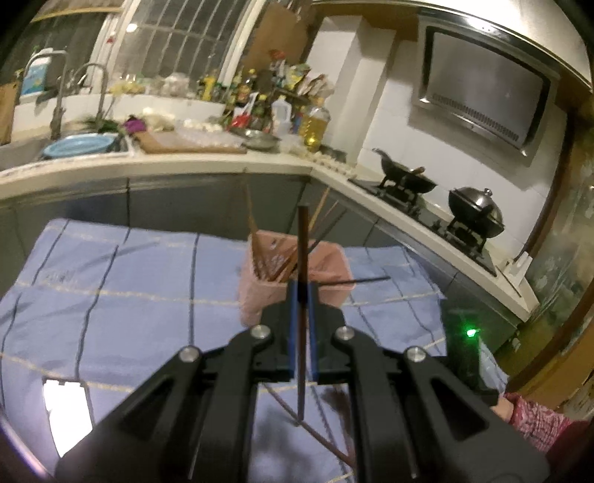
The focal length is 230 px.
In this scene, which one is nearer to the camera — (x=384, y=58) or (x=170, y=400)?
(x=170, y=400)

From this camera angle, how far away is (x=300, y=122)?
1103 millimetres

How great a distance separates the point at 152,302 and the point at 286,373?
1.028 feet

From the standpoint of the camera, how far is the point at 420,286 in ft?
1.98

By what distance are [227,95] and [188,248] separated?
994mm

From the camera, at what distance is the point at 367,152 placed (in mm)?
1345

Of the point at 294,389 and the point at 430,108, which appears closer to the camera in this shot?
the point at 294,389

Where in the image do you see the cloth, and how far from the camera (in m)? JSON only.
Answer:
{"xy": [111, 297], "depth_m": 0.247}

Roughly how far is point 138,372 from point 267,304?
0.675 ft

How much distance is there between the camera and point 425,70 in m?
0.81

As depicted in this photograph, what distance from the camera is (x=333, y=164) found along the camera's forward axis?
3.552 feet

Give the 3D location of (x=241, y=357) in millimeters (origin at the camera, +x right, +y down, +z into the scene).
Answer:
(-19, 39, 64)

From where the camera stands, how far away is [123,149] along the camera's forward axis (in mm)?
480

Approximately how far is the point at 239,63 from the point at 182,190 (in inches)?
36.54

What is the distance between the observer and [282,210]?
3.329 feet

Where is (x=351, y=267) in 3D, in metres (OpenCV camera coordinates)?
(0.130, 0.085, 0.581)

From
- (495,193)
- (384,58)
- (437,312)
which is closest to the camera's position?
(437,312)

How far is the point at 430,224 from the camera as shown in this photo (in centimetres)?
81.3
